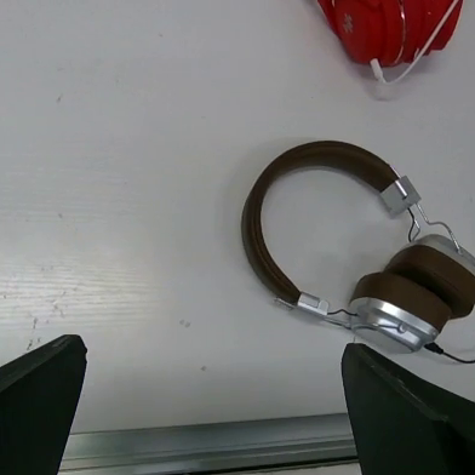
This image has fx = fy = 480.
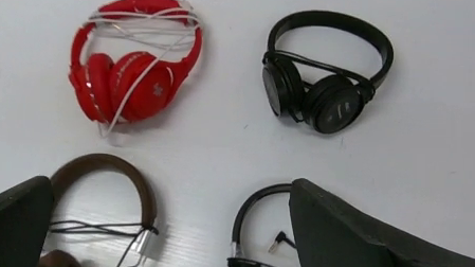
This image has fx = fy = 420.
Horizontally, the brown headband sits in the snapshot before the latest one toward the right.
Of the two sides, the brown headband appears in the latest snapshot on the left.
